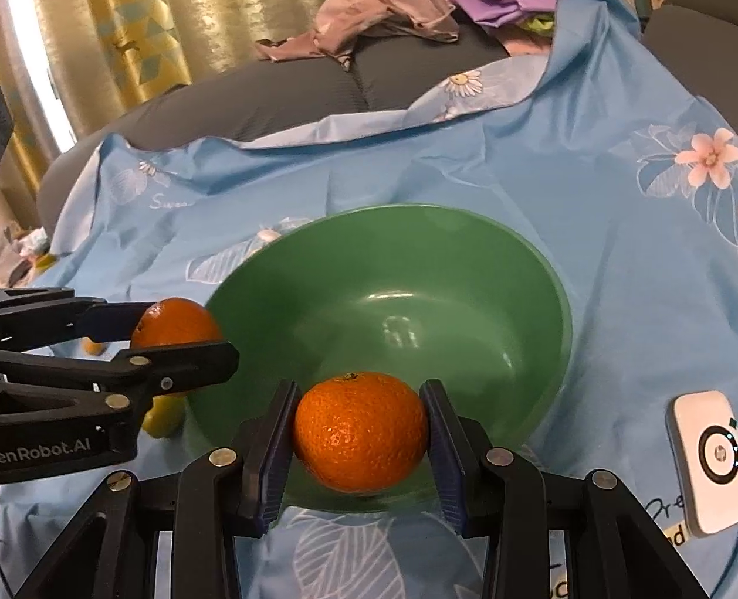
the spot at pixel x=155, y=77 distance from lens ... 77.5 centimetres
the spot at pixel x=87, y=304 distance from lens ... 13.2 centimetres
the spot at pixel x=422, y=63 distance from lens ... 50.7 centimetres
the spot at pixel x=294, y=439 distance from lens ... 9.6 centimetres
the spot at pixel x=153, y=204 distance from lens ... 56.0 centimetres
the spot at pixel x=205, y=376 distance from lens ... 12.7 centimetres
